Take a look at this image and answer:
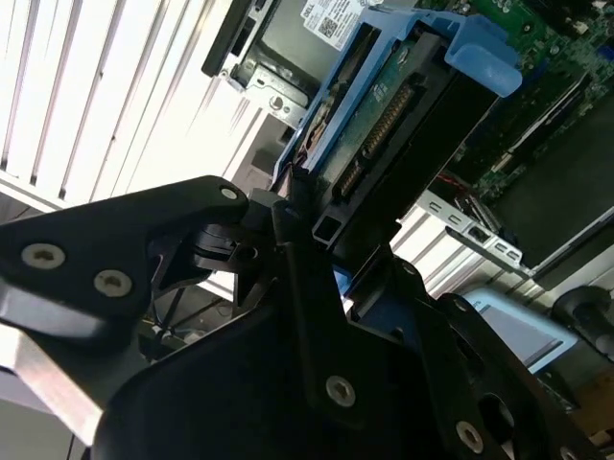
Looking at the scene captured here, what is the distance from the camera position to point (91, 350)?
2.54 inches

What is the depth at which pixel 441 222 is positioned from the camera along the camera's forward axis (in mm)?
523

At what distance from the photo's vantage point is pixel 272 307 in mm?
85

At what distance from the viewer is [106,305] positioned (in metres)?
0.064

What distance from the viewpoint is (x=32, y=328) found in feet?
0.205

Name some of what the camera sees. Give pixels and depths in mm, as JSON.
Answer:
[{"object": "disk", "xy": [403, 124], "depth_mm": 114}]

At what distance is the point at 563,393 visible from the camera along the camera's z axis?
6.071 feet

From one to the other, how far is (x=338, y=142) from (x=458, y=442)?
114 millimetres

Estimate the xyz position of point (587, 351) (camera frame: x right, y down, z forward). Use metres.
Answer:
(1.381, 0.602, 1.839)

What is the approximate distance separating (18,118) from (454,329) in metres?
0.569

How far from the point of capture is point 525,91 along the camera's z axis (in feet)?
1.275

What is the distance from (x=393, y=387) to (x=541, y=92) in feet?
1.287

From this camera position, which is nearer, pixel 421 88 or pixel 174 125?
pixel 421 88

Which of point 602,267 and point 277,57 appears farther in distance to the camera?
point 602,267

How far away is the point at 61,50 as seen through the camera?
427 mm

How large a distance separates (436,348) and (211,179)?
0.075 m

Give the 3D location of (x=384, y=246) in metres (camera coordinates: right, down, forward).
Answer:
(0.027, 0.006, 0.131)
